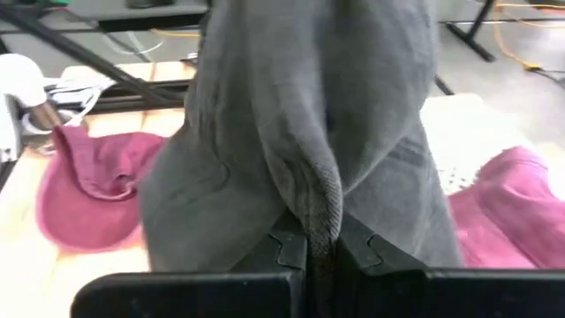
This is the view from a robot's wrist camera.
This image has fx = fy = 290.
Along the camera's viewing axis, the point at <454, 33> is 3000 millimeters out.
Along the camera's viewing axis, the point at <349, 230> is 77 millimeters out.
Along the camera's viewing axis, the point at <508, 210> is 215 millimeters out.
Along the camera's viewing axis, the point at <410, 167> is 100 millimeters out.
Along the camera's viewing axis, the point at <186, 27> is 828 millimeters out.
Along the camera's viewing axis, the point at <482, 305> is 36 millimeters out.
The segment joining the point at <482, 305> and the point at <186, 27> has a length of 944 millimeters.
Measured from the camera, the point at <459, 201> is 239 millimeters away.
